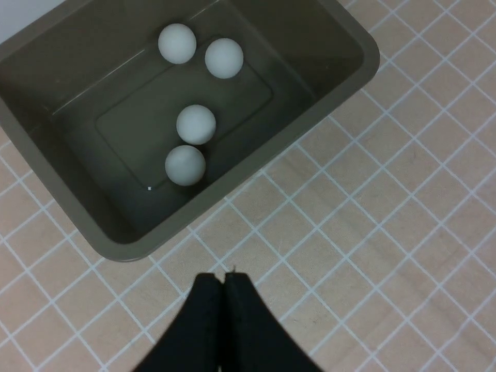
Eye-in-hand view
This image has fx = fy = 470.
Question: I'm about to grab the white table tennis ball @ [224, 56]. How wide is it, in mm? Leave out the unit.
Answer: 38

